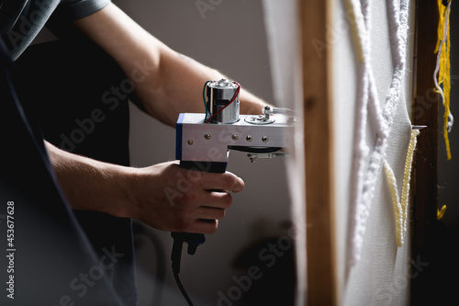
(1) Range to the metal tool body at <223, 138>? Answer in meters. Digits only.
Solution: 0.757
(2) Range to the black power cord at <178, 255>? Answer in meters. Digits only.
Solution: 0.921
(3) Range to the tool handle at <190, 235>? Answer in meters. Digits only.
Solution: 0.898
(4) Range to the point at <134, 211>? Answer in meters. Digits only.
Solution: 0.935
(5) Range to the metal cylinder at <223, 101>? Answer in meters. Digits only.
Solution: 0.758
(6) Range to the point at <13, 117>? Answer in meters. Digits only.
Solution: 0.763
